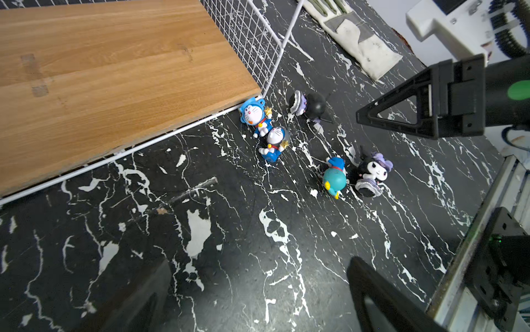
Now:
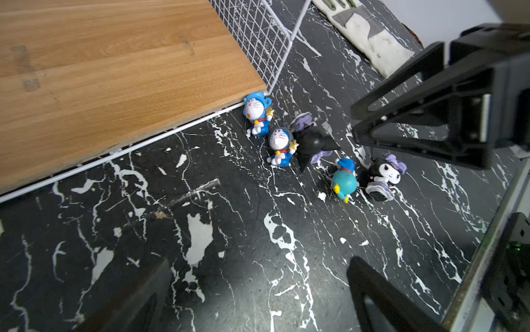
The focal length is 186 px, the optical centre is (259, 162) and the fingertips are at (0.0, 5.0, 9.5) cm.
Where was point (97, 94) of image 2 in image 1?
[101, 99]
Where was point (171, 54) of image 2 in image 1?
[170, 60]
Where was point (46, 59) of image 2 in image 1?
[54, 66]
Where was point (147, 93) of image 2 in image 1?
[148, 97]
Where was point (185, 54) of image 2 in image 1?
[184, 60]
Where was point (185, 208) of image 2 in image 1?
[185, 205]
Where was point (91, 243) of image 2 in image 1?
[98, 237]
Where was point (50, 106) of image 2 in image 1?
[58, 111]
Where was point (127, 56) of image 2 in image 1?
[129, 63]
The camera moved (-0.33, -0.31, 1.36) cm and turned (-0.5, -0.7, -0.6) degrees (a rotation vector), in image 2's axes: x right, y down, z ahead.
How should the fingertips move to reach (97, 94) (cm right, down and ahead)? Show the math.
Match in image 1: (101, 99)
Lens distortion: small
Corrected for the turn = (101, 99) rotated by (0.5, 0.7, 0.6) degrees = (105, 96)
Parallax in x = 105 - 97 = 8 px, too small to triangulate
Depth by eye ~ 17.9 cm
Right of the camera ~ -15.7 cm
Down from the camera ~ -6.1 cm
From the fingertips = (right, down, depth) - fingertips = (-15.7, -6.1, 17.9) - (0.0, 5.0, 9.5) = (-15.7, -11.1, 8.4) cm
If I closed now, would that point be between the fingertips? no
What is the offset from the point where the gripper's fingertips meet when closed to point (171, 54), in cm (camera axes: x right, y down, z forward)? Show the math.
Match in image 1: (170, 60)
Lens distortion: small
Corrected for the turn = (170, 60) rotated by (0.5, 0.7, 0.6) degrees = (173, 58)
Parallax in y = 58 - 54 = 4 px, too small to triangulate
Depth by eye ~ 22.0 cm
Right of the camera ~ -10.4 cm
Down from the camera ~ -11.9 cm
From the fingertips = (right, down, depth) - fingertips = (-10.4, -11.9, 22.0) - (0.0, 5.0, 9.5) = (-10.4, -16.9, 12.5) cm
If I closed now, would that point be between the fingertips? no
